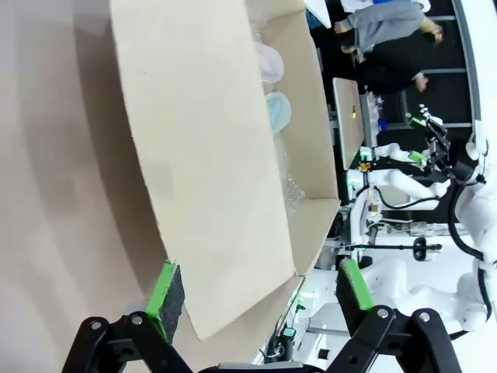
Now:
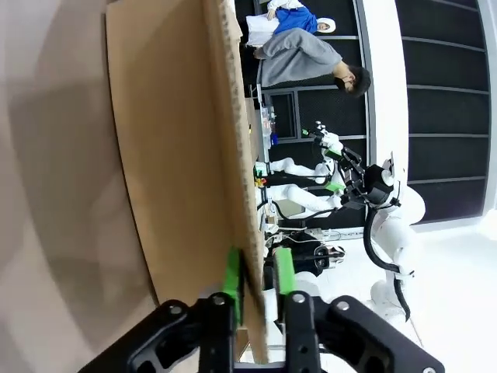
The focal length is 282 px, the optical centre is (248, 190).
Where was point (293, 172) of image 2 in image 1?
[399, 157]
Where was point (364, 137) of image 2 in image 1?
[470, 125]
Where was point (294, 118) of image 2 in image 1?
[401, 103]
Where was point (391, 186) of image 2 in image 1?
[476, 161]
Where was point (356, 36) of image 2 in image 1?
[454, 17]
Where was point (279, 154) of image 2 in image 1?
[387, 140]
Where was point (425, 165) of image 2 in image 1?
out of view
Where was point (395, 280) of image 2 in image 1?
[479, 270]
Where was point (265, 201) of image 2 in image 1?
[367, 186]
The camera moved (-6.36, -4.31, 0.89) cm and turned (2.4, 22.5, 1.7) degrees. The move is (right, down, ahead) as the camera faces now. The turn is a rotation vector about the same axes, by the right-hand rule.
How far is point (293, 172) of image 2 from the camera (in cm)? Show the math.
Same point in image 1: (399, 157)
Lens distortion: too large to triangulate
Depth by eye ~ 280.9 cm
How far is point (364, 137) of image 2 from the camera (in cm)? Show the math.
Same point in image 1: (470, 125)
Lens distortion: too large to triangulate
Depth by eye ~ 442.8 cm
